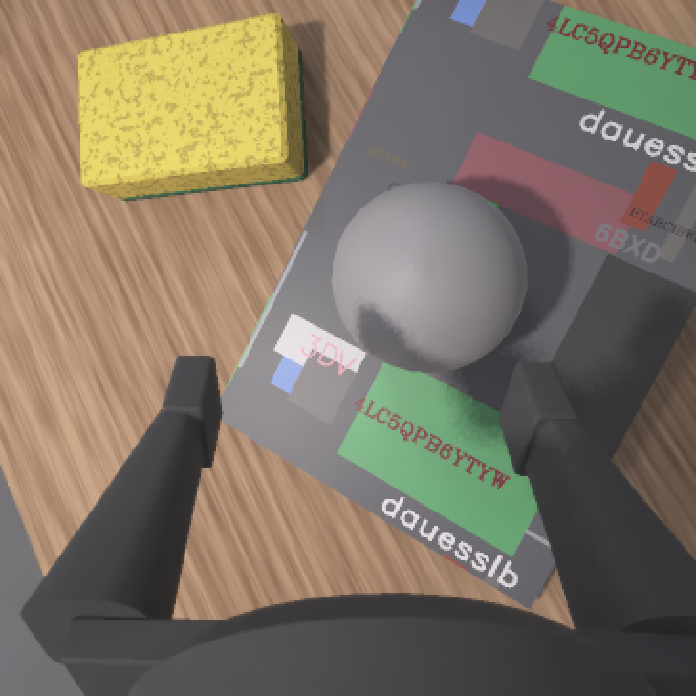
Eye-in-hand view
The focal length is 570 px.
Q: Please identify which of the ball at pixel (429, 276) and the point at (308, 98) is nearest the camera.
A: the ball at pixel (429, 276)
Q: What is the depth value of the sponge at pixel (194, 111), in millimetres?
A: 226 millimetres
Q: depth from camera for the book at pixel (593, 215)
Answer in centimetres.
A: 22.2 centimetres
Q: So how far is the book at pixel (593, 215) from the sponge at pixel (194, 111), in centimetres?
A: 16.5 centimetres
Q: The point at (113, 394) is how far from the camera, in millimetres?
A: 277 millimetres
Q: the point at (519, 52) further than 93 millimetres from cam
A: yep
